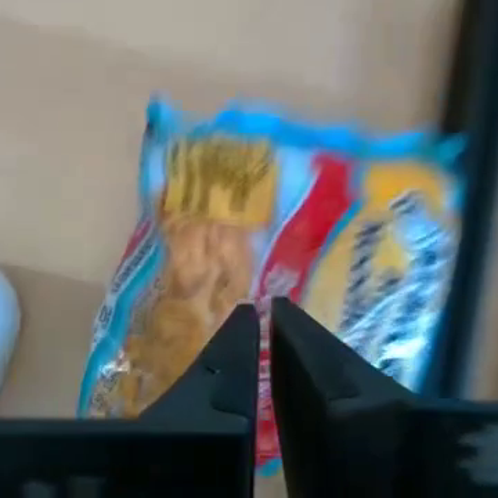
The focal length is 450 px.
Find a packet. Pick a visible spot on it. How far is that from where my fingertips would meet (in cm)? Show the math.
Where the fingertips would meet: pixel (260, 327), depth ≈ 10.9 cm
Packet: pixel (296, 209), depth ≈ 14.5 cm
Forward = object depth − fingertip depth = 14.5 − 10.9 = 3.6 cm
Right of the fingertips ≈ 1.5 cm
Down from the fingertips ≈ -3.2 cm
Distance = √(forward² + right² + down²) = √(3.6² + 1.5² + (-3.2)²) = 5.0 cm
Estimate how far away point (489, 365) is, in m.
0.155
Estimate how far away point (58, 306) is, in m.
0.158
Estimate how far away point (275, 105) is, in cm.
16.6
